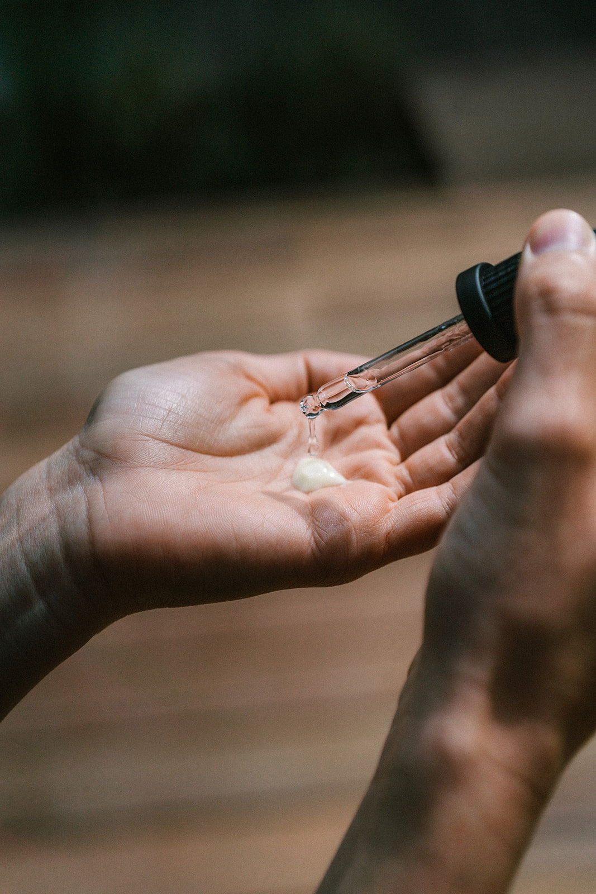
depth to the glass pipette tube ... 11 inches.
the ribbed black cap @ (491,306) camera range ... 10 inches.
